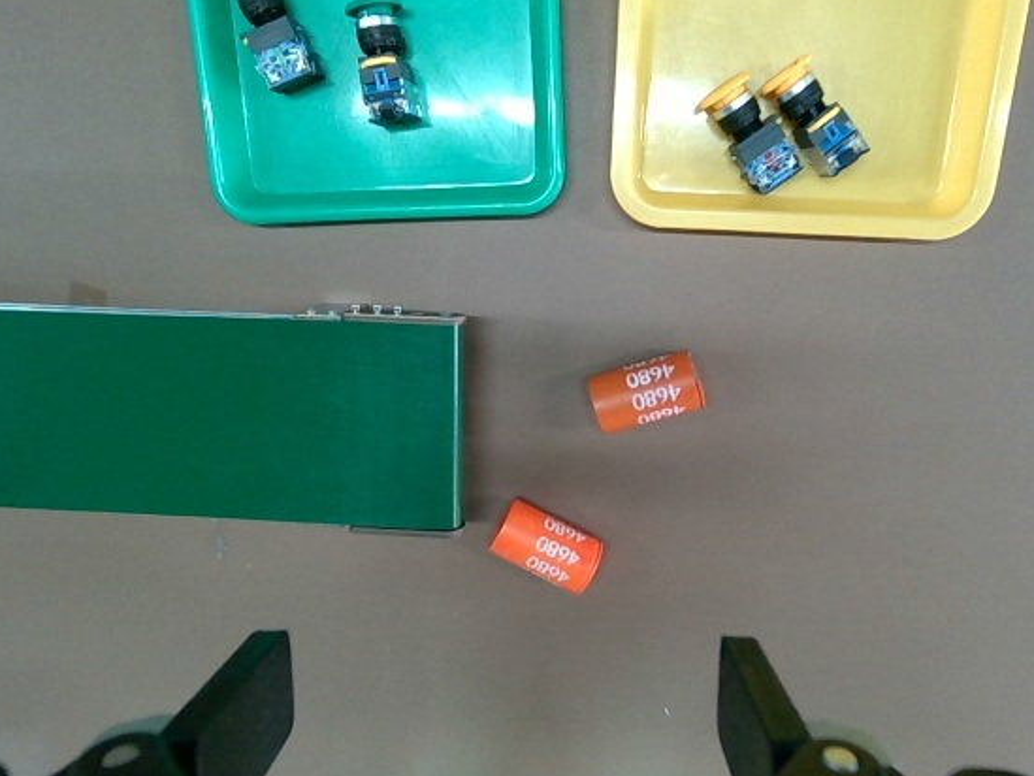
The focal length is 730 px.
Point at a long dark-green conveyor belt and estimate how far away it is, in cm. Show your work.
Location: (200, 407)
Endpoints: (207, 516), (209, 313)
Size in the image = √((209 - 207)² + (516 - 313)²) = 203 px
Physical size ≈ 15.0 cm
Distance = focal length × physical size / size in the image = 730 × 15.0 / 203 = 53.9 cm
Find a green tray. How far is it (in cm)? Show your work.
Location: (483, 144)
Endpoints: (199, 80), (562, 69)
Size in the image = √((562 - 199)² + (80 - 69)²) = 363 px
Physical size ≈ 25.4 cm
Distance = focal length × physical size / size in the image = 730 × 25.4 / 363 = 51.1 cm
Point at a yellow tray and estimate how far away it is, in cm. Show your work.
Location: (895, 12)
Endpoints: (616, 72), (1013, 89)
Size in the image = √((1013 - 616)² + (89 - 72)²) = 397 px
Physical size ≈ 26.6 cm
Distance = focal length × physical size / size in the image = 730 × 26.6 / 397 = 48.9 cm
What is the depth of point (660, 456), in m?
0.58
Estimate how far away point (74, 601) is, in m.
0.63
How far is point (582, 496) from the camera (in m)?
0.59
